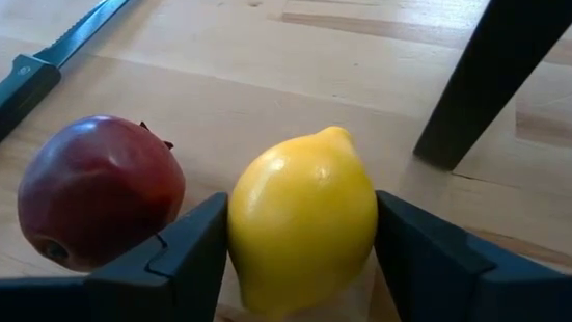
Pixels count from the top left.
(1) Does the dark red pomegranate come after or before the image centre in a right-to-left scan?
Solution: after
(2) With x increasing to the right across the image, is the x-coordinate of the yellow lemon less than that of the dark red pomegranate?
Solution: no
